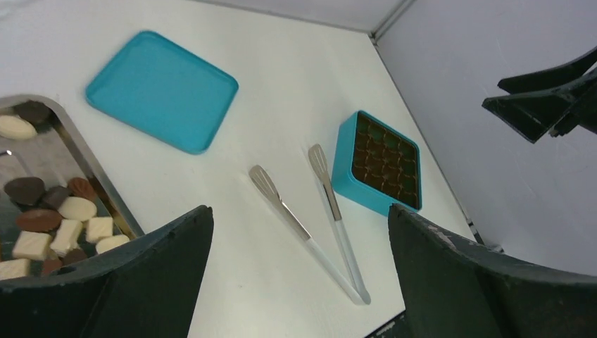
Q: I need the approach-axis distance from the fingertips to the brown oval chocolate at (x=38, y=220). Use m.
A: 0.087 m
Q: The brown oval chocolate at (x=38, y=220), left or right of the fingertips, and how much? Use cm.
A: 28.5 cm to the left
